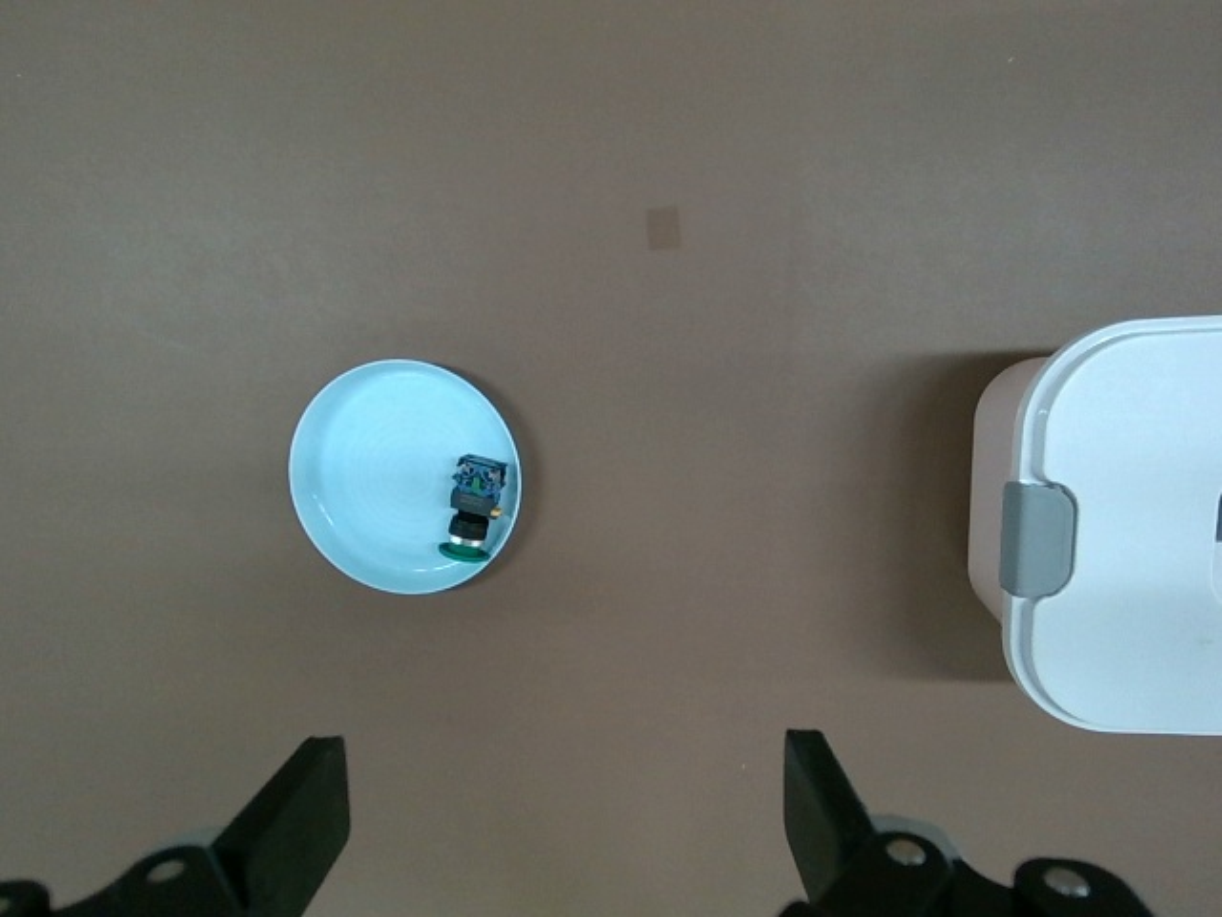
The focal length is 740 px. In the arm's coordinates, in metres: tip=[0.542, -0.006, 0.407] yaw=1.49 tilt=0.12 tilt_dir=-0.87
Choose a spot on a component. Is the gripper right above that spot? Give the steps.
Component: at (472, 507)
Spot straight below the gripper: (649, 454)
Offset right in the image ≈ -0.132 m
Offset up in the image ≈ -0.034 m
Image right, in the arm's axes = (cos(yaw), sin(yaw)) = (cos(1.49), sin(1.49)) = (0.081, 0.997)
Image up, in the arm's axes = (-sin(yaw), cos(yaw)) = (-0.997, 0.081)
Move = offset right · image right + offset up · image up = -0.132 · (0.081, 0.997) + (-0.034) · (-0.997, 0.081) = (0.023, -0.134) m
Goal = tip + move = (0.542, -0.006) + (0.023, -0.134) = (0.565, -0.140) m
Length of the move = √(0.023² + (-0.134)²) = 0.136 m
Lined up (within 0.02 m)? 0.136 ≥ 0.02, so no
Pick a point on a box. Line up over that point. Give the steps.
Box: at (1127, 612)
Spot straight below the gripper: (649, 454)
Offset right in the image ≈ 0.275 m
Offset up in the image ≈ -0.067 m
Image right, in the arm's axes = (cos(yaw), sin(yaw)) = (cos(1.49), sin(1.49)) = (0.081, 0.997)
Image up, in the arm's axes = (-sin(yaw), cos(yaw)) = (-0.997, 0.081)
Move = offset right · image right + offset up · image up = 0.275 · (0.081, 0.997) + (-0.067) · (-0.997, 0.081) = (0.089, 0.269) m
Goal = tip + move = (0.542, -0.006) + (0.089, 0.269) = (0.631, 0.263) m
Length of the move = √(0.089² + 0.269²) = 0.283 m
Lined up to begin with (within 0.02 m)? 0.283 ≥ 0.02, so no
